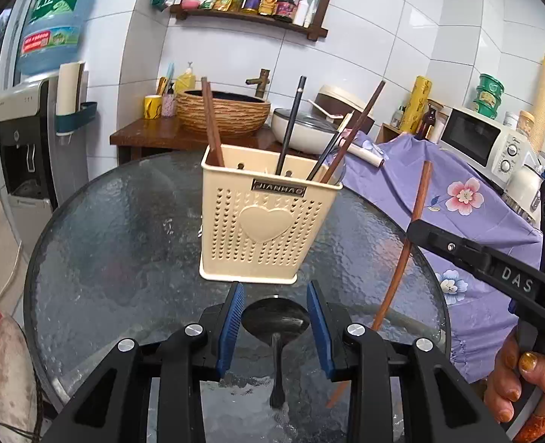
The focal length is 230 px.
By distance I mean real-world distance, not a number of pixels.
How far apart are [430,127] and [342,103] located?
47.5 cm

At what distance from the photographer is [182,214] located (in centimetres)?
39.0

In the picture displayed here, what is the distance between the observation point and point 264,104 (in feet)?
2.576

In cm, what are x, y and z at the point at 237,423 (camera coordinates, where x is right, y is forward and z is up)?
(-3.3, 15.1, -18.6)

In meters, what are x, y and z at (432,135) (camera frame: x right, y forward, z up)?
(0.797, 0.903, 0.438)

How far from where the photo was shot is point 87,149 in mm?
705

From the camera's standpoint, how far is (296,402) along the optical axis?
0.180 meters

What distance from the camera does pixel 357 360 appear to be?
6.5 centimetres

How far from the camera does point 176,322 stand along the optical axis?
0.227m

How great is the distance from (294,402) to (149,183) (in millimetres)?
473

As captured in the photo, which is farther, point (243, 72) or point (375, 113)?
point (375, 113)

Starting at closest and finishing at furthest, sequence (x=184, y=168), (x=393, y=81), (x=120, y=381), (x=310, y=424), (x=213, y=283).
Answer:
(x=120, y=381), (x=310, y=424), (x=213, y=283), (x=184, y=168), (x=393, y=81)

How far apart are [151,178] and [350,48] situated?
1169 millimetres

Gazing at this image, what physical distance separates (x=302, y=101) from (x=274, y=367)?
1204mm

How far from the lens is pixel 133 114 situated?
2.609 feet

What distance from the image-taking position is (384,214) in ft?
1.939

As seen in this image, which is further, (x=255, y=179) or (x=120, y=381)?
(x=255, y=179)

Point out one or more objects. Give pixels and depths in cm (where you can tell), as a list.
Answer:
- purple flowered cloth (466, 207): 61.2 cm
- dark metal spoon (276, 322)
- woven basin (224, 112): 71.0 cm
- white lidded pan (307, 131): 76.2 cm
- raised heart (267, 226): 24.8 cm
- round textured glass tabletop (118, 245)
